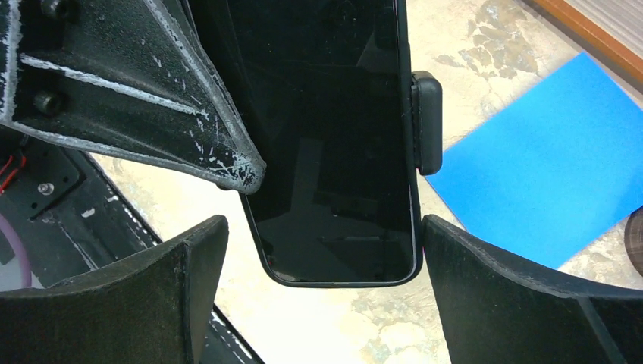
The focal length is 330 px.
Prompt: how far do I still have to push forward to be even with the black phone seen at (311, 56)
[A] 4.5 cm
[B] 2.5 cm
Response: B

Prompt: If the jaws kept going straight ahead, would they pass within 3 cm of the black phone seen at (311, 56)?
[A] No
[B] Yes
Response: A

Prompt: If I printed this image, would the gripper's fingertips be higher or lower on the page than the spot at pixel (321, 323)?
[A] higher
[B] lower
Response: A

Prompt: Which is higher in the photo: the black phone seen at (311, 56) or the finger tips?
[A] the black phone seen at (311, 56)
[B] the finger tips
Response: A

